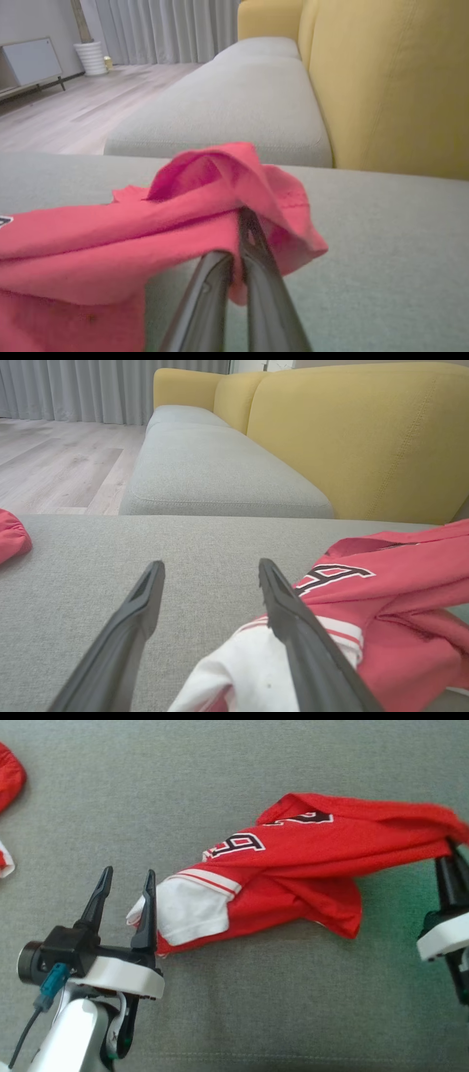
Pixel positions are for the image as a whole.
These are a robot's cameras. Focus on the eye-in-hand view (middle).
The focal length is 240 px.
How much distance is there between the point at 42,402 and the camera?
2.837 m

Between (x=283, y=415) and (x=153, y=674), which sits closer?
(x=153, y=674)

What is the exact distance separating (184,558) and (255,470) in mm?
492

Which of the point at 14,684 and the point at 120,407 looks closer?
the point at 14,684

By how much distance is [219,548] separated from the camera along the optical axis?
0.317m

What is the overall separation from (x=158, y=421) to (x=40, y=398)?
2.607m

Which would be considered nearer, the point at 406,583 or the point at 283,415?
the point at 406,583

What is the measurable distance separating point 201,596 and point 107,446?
2.436 metres

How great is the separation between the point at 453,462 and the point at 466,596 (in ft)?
1.838

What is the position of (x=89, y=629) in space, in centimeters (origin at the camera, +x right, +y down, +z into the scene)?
(-12.3, 8.0, 18.6)

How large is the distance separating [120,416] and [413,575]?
12.508ft

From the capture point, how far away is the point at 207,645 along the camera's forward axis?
0.632 feet

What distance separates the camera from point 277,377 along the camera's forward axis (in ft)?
4.003

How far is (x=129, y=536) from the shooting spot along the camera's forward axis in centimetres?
31.7

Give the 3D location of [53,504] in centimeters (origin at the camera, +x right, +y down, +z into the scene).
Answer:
(-89.7, -16.2, 109.8)

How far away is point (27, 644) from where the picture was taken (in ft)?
0.543

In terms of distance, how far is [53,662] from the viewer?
0.522 ft

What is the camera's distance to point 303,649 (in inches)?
2.72

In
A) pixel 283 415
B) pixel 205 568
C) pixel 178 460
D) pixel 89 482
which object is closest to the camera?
pixel 205 568

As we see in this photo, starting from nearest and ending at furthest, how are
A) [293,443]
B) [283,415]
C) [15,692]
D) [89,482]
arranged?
[15,692] → [293,443] → [283,415] → [89,482]

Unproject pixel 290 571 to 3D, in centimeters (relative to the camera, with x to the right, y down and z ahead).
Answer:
(6.6, 4.2, 29.2)

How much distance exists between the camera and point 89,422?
120.89 inches

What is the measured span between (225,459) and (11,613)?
0.667 metres
